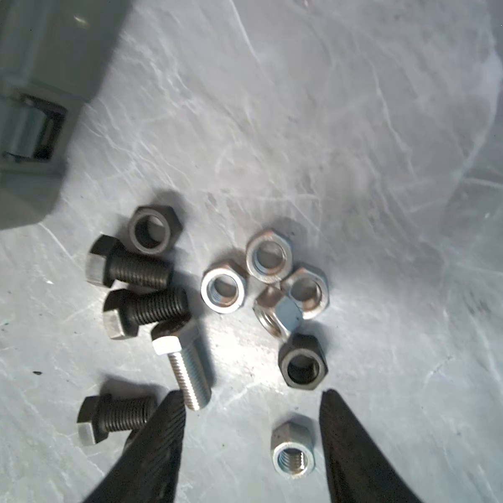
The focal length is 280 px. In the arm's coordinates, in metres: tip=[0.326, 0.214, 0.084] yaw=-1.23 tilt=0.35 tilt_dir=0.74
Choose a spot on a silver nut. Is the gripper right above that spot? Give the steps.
Silver nut: at (270, 259)
Going straight down, the gripper lands at: (264, 331)
Gap right in the picture ≈ 0.003 m
Gap up in the picture ≈ 0.035 m
Picture right, in the arm's axes = (cos(yaw), sin(yaw)) = (cos(-1.23), sin(-1.23)) = (0.334, -0.942)
Picture up, in the arm's axes = (-sin(yaw), cos(yaw)) = (0.942, 0.334)
Move = gap right × picture right + gap up × picture up = 0.003 × (0.334, -0.942) + 0.035 × (0.942, 0.334) = (0.034, 0.009) m
Goal = tip + move = (0.326, 0.214) + (0.034, 0.009) = (0.360, 0.223) m
Distance to move = √(0.034² + 0.009²) = 0.035 m
Lined up (within 0.02 m)? 0.035 ≥ 0.02, so no
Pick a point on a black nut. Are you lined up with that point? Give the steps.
Black nut: at (301, 360)
Going straight down, the gripper lands at: (264, 331)
Gap right in the picture ≈ 0.020 m
Gap up in the picture ≈ -0.017 m
Picture right, in the arm's axes = (cos(yaw), sin(yaw)) = (cos(-1.23), sin(-1.23)) = (0.334, -0.942)
Picture up, in the arm's axes = (-sin(yaw), cos(yaw)) = (0.942, 0.334)
Move = gap right × picture right + gap up × picture up = 0.020 × (0.334, -0.942) + (-0.017) × (0.942, 0.334) = (-0.009, -0.025) m
Goal = tip + move = (0.326, 0.214) + (-0.009, -0.025) = (0.317, 0.189) m
Distance to move = √((-0.009)² + (-0.025)²) = 0.027 m
Lined up (within 0.02 m)? 0.027 ≥ 0.02, so no
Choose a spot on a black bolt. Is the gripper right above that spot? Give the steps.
Black bolt: at (111, 264)
Going straight down, the gripper lands at: (264, 331)
Gap right in the picture ≈ -0.077 m
Gap up in the picture ≈ 0.034 m
Picture right, in the arm's axes = (cos(yaw), sin(yaw)) = (cos(-1.23), sin(-1.23)) = (0.334, -0.942)
Picture up, in the arm's axes = (-sin(yaw), cos(yaw)) = (0.942, 0.334)
Move = gap right × picture right + gap up × picture up = -0.077 × (0.334, -0.942) + 0.034 × (0.942, 0.334) = (0.006, 0.084) m
Goal = tip + move = (0.326, 0.214) + (0.006, 0.084) = (0.332, 0.298) m
Distance to move = √(0.006² + 0.084²) = 0.084 m
Lined up (within 0.02 m)? 0.084 ≥ 0.02, so no
